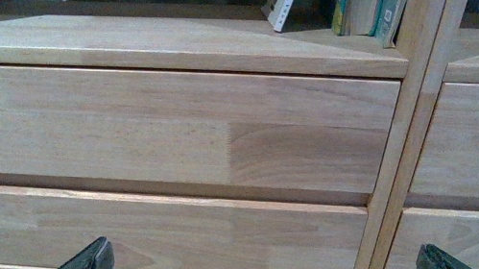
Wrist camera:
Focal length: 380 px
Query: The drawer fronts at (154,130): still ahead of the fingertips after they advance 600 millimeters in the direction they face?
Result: no
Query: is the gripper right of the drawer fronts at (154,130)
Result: yes
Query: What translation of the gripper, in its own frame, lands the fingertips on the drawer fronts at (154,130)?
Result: left 90 millimeters, down 96 millimeters, forward 304 millimeters
